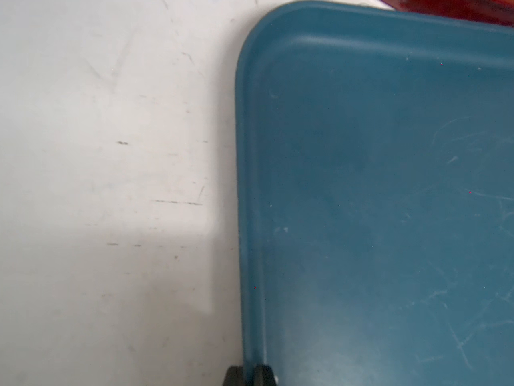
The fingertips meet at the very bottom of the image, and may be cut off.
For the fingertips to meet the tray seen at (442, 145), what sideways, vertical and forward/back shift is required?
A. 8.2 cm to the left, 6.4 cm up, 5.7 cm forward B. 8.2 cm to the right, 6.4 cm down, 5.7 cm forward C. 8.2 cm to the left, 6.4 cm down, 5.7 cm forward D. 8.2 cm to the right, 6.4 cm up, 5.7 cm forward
D
